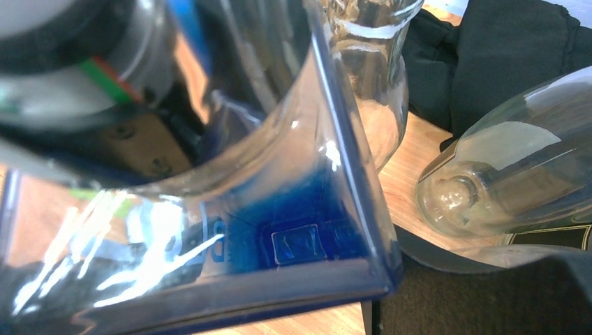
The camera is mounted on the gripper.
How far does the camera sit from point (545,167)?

16.8 cm

